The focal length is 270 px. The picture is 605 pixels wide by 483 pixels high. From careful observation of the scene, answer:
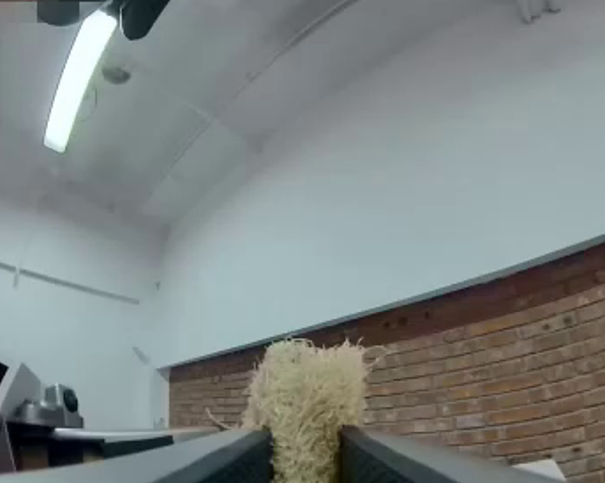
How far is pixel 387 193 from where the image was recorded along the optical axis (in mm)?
1329

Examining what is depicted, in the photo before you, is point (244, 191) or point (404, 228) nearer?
point (404, 228)

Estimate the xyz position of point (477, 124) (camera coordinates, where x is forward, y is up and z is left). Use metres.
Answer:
(1.154, 0.601, -0.831)

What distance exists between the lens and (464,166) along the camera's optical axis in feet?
3.662

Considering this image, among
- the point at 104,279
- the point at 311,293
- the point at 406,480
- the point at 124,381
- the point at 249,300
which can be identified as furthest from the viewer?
the point at 104,279

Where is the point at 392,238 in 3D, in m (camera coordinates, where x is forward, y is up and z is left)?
(1.204, 0.020, -0.412)

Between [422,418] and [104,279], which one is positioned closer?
[422,418]

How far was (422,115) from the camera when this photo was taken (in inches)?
54.71

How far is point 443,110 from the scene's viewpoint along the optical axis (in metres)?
1.313

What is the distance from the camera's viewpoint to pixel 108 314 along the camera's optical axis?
7.408 feet

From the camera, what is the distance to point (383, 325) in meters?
1.194

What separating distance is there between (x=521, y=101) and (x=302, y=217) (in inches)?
52.47

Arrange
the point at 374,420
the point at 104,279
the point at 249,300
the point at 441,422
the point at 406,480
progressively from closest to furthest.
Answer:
the point at 406,480
the point at 441,422
the point at 374,420
the point at 249,300
the point at 104,279

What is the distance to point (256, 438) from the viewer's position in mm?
82

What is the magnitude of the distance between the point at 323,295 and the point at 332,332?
224 mm

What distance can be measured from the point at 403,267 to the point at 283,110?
172.9cm

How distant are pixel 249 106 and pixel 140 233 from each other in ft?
6.436

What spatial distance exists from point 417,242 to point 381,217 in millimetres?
236

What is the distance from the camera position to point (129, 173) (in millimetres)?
2523

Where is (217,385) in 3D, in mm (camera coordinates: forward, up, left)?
(1787, -1078, 660)

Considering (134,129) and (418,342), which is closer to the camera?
(418,342)

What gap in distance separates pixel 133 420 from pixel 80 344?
2.870 feet

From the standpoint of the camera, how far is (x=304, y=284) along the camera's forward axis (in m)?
1.431
